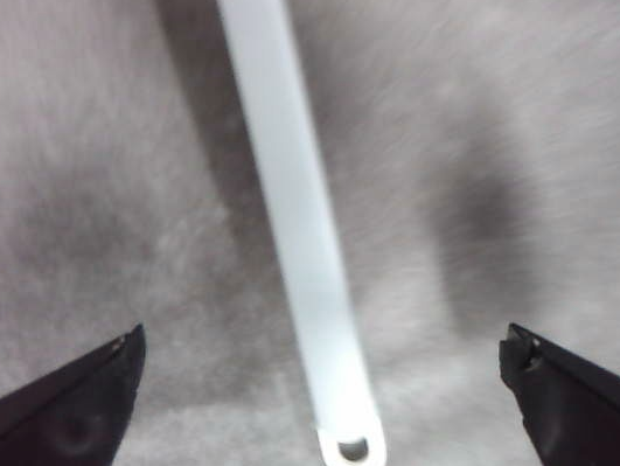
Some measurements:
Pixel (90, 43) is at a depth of 19 centimeters.
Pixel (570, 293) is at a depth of 19 centimeters.
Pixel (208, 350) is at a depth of 18 centimeters.
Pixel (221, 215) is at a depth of 18 centimeters.
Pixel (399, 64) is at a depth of 19 centimeters.
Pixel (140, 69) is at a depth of 19 centimeters.
